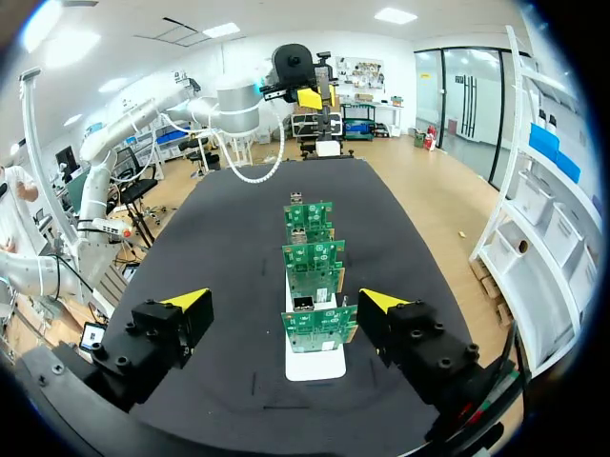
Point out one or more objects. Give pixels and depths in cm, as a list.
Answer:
- white holder (314, 367): 21.1 cm
- small metal network port (303, 306): 14.5 cm

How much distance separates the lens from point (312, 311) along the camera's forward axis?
5.59 inches

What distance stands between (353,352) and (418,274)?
0.191 metres

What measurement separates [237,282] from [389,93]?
4.728 meters

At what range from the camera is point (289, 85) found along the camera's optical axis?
11.13 inches

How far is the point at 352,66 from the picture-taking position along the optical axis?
306.1 centimetres

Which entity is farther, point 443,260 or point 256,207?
point 443,260

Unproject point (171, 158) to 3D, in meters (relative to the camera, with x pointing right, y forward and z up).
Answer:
(-2.951, 4.077, 1.548)

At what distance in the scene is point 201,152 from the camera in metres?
2.078

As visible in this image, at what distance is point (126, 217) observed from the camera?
2.127 m

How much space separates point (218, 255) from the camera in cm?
41.2

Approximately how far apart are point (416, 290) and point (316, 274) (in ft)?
0.659

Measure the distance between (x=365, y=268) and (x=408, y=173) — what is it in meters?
2.465

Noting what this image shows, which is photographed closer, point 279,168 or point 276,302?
point 276,302

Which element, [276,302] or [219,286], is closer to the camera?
[276,302]

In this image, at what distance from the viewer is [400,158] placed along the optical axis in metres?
2.699

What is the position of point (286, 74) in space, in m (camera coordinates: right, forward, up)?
(-0.011, 0.271, 0.247)

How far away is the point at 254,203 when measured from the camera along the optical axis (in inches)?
22.47
